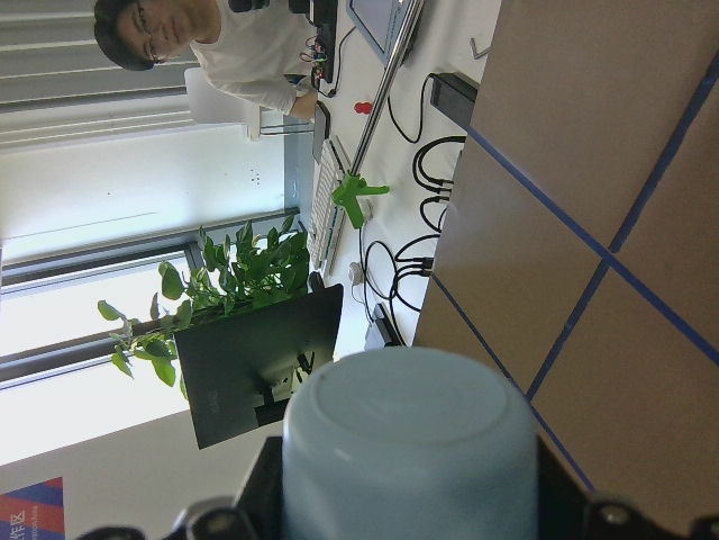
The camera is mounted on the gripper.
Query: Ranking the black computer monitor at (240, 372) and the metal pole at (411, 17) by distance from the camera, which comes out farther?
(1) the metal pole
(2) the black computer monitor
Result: 2
